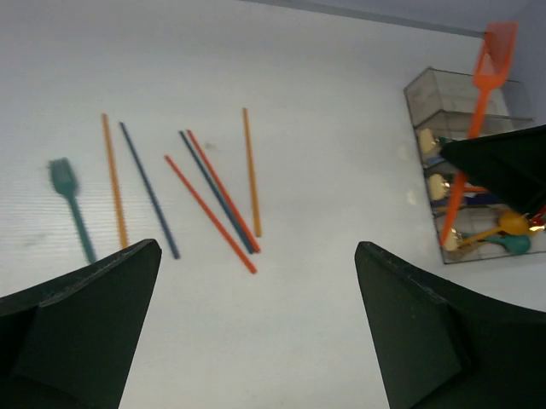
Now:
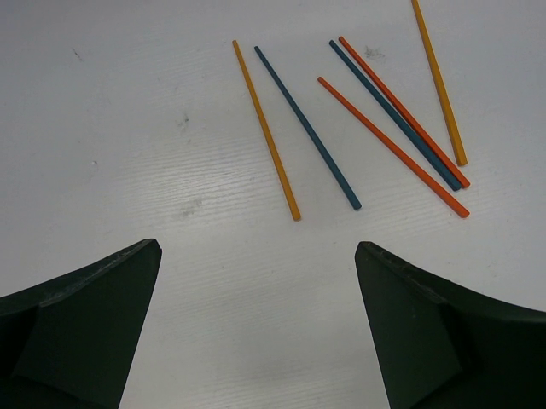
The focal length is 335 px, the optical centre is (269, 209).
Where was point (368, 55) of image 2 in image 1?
[207, 147]
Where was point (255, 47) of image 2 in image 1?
[120, 122]
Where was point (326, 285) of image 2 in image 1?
hidden
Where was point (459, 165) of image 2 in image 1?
[255, 236]
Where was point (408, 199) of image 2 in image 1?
[216, 256]
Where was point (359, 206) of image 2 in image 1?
[179, 257]
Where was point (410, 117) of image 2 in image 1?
[228, 196]
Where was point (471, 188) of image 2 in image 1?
[261, 254]
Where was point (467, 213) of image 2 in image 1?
[256, 271]
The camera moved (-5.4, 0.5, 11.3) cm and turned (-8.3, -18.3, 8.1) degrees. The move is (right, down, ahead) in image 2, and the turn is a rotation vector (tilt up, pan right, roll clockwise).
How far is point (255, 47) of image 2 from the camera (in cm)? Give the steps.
Match in image 1: (120, 122)
Lens distortion: small
Corrected for the turn = (120, 122) rotated by (8.3, 18.3, -8.1) degrees = (219, 92)
Shift in y = 92 - 47 = 45 px
Pixels from centre = 92 - 209 = -117 px
Depth = (focal length * move down - pixels from centre * move ahead) / shift = (335 * 0.5 - (-117) * 11.3) / 45 = (167.5 - (-1322.1)) / 45 = 1489.6 / 45 = 33.1 cm
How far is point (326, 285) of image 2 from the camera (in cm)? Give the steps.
Match in image 1: hidden, so can't triangulate
Depth ≈ 29.2 cm
